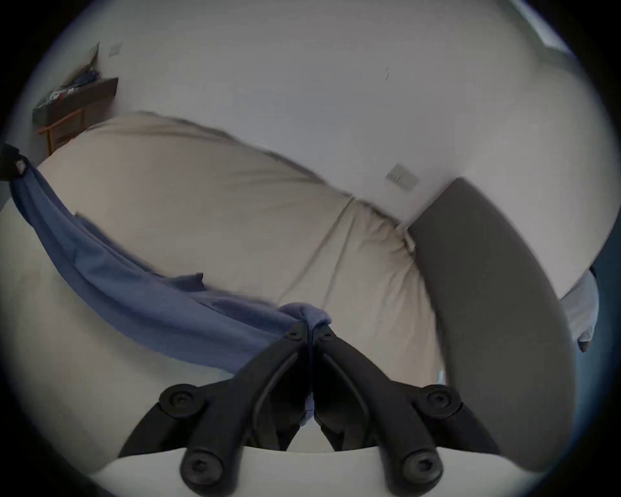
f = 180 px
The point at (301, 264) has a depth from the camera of 0.482 metres.
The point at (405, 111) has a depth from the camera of 0.618 metres.
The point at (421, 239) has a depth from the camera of 0.896 metres.
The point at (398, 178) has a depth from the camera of 0.871 metres.
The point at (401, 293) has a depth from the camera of 0.620 metres.
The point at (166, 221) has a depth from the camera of 0.355 metres.
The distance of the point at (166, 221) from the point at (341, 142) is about 0.793 metres.
